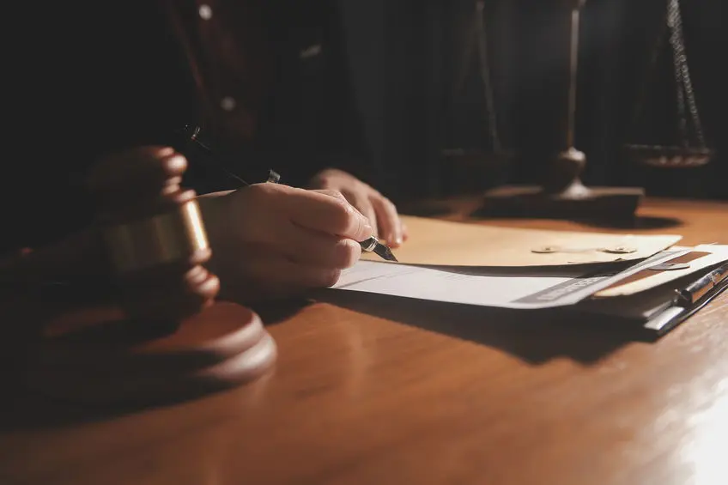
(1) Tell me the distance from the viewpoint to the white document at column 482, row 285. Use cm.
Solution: 61.6 cm
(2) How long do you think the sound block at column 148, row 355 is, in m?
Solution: 0.119 m
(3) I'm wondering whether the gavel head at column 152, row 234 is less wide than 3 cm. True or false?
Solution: false
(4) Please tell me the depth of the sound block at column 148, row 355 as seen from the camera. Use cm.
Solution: 45.4 cm
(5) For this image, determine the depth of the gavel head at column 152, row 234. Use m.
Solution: 0.459 m
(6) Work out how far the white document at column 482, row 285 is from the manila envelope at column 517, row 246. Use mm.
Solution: 127 mm
